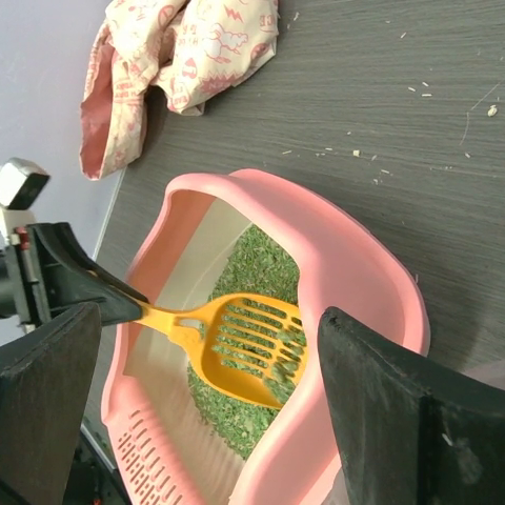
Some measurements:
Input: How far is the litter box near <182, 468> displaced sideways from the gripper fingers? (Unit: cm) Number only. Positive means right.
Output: -3.0
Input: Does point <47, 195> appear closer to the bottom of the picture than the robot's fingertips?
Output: no
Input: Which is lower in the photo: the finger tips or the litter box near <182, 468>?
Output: the litter box near <182, 468>
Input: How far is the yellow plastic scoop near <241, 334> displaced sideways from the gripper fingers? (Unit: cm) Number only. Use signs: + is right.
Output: 2.8
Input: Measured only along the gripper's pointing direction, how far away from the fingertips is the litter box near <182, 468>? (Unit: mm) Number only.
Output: 47
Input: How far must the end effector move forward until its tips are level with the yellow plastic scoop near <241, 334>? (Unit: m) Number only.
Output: 0.136
